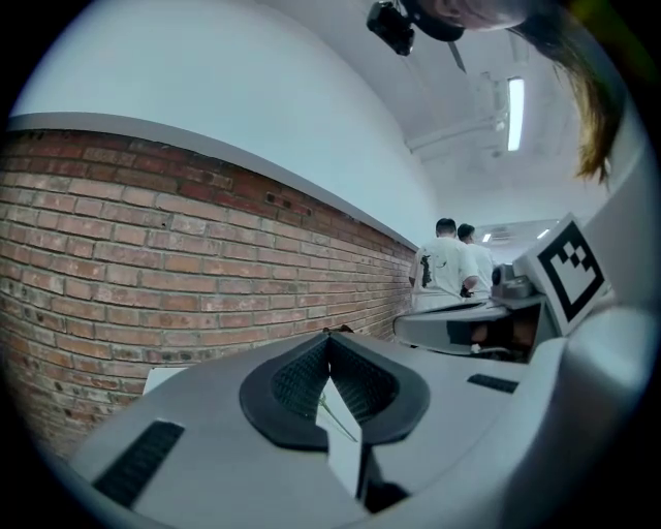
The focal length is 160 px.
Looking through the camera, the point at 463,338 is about 9 cm away.
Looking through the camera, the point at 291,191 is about 64 cm away.
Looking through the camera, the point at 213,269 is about 43 cm away.
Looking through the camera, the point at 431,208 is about 221 cm away.
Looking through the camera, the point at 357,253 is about 96 cm away.
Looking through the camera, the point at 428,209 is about 199 cm away.
